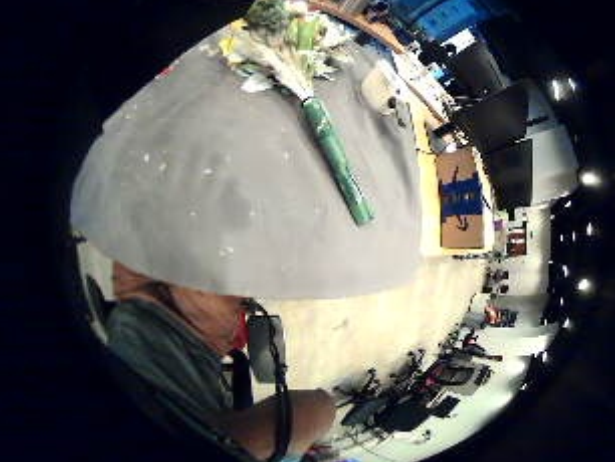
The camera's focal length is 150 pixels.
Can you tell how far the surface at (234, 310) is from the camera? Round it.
around 0.34 meters
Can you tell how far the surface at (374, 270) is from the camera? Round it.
around 0.31 meters
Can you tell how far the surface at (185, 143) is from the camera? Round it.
around 0.17 meters
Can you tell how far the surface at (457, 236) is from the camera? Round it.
around 0.40 meters
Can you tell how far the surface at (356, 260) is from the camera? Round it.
around 0.29 meters
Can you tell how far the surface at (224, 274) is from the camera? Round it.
around 0.20 meters
